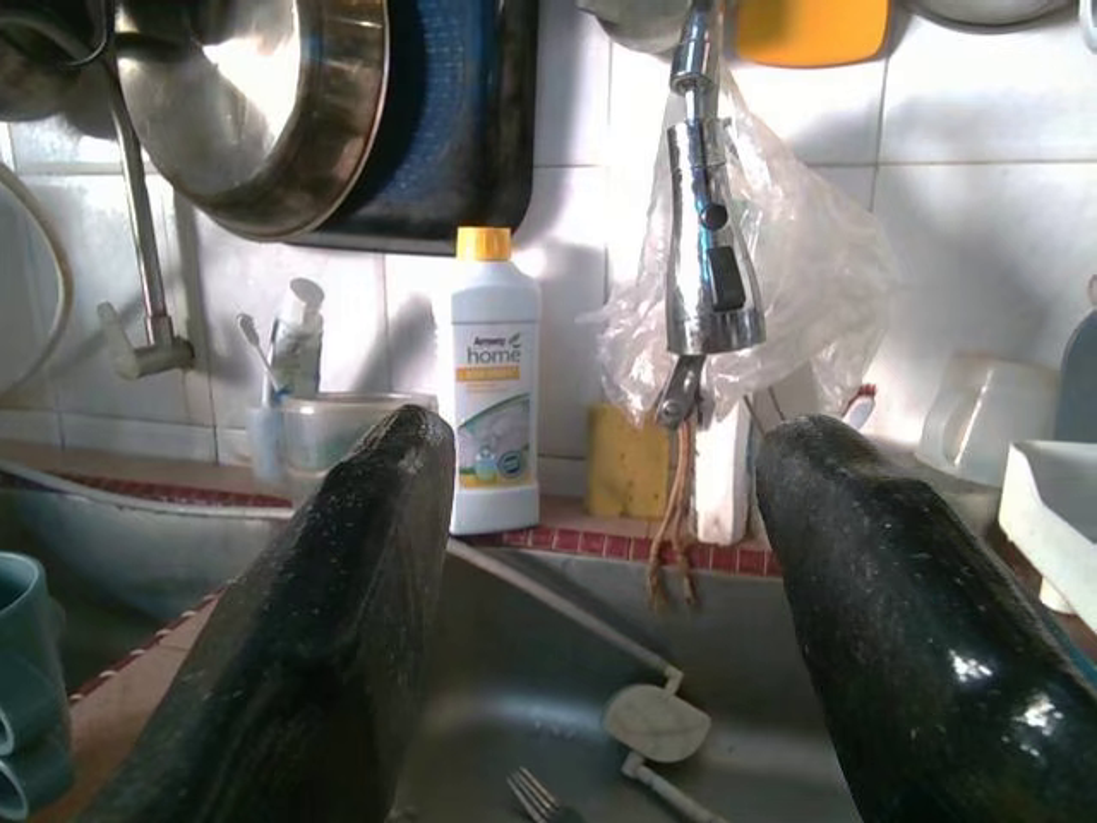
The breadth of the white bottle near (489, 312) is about 74 millimetres.
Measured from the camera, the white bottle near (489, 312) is 495 millimetres away.
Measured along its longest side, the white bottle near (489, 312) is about 228 millimetres.
